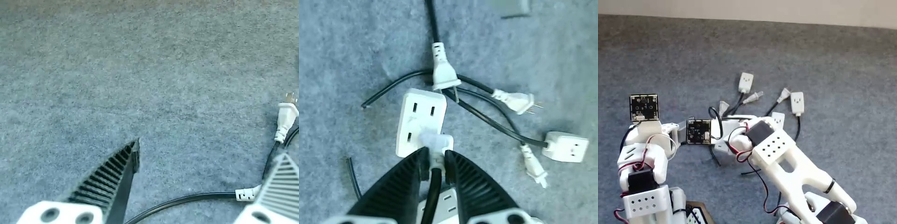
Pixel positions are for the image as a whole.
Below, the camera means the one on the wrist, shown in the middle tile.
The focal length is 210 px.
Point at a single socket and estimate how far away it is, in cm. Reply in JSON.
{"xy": [567, 147], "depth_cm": 22.8}
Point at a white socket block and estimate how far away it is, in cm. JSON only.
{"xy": [418, 122], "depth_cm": 14.5}
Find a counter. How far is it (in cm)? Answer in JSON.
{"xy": [346, 55], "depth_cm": 15.9}
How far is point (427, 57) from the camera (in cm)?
18.0
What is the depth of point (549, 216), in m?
0.266
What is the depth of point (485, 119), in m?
0.187
